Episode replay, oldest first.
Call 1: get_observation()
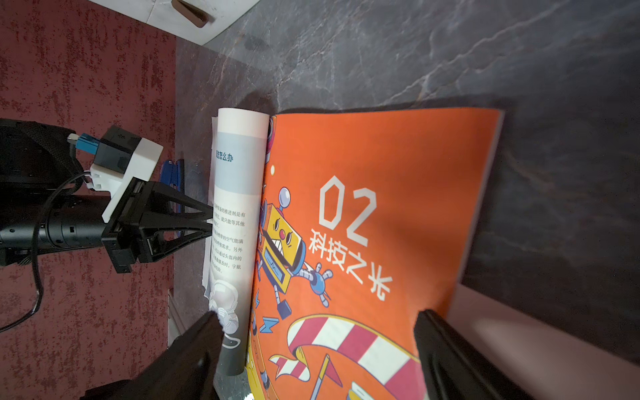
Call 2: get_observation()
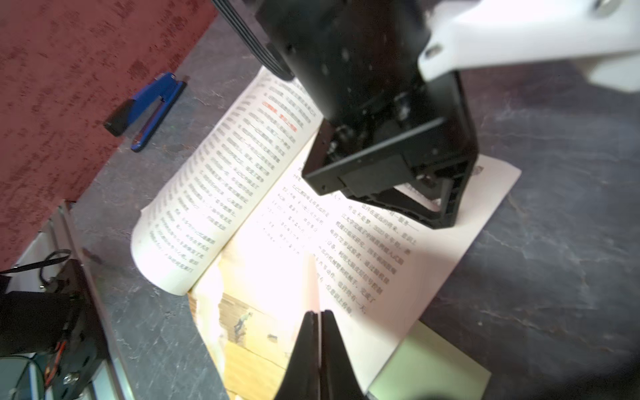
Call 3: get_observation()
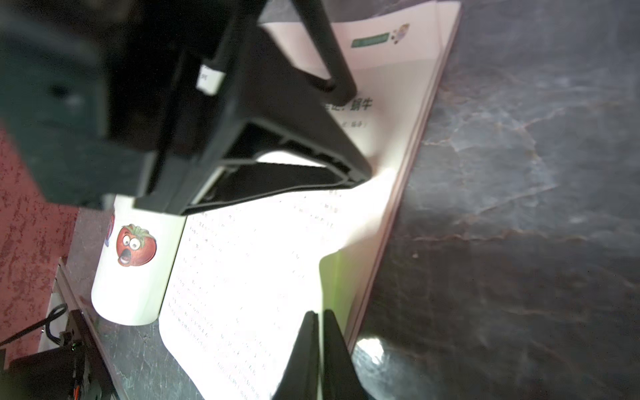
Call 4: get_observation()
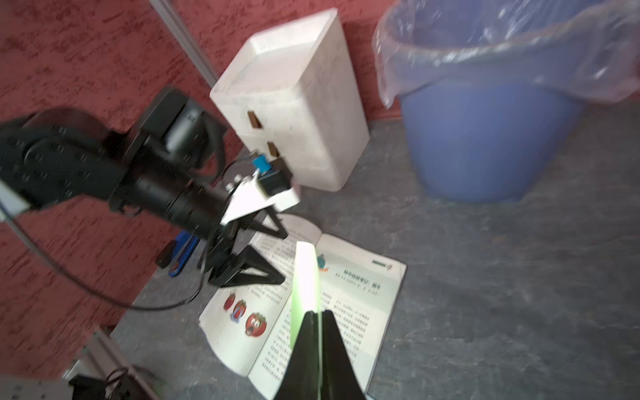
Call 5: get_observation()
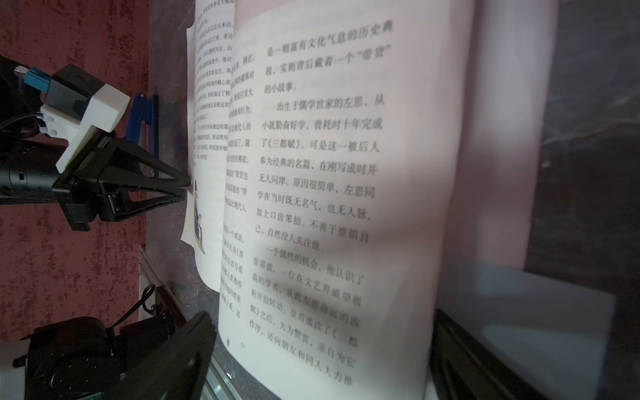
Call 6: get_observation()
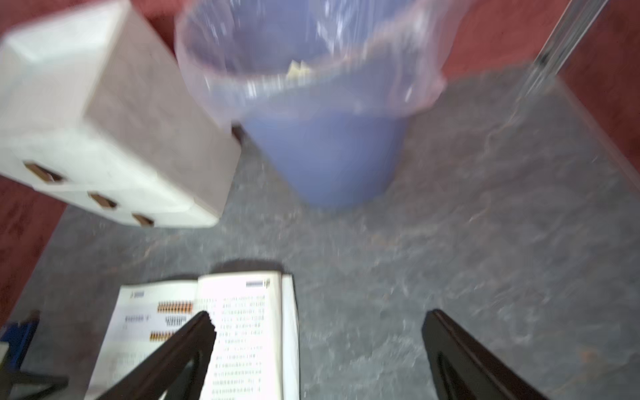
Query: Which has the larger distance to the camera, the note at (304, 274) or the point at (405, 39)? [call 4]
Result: the point at (405, 39)
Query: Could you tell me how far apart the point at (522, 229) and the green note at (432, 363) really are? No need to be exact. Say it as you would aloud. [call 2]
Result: four inches
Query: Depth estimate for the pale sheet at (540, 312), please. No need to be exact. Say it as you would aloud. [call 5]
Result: three inches
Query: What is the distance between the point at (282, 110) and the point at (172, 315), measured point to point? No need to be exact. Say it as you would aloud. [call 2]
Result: nine inches
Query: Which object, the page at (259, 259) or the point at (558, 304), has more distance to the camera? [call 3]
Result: the page at (259, 259)
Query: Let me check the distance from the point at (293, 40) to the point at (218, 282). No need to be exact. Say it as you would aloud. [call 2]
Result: eight inches
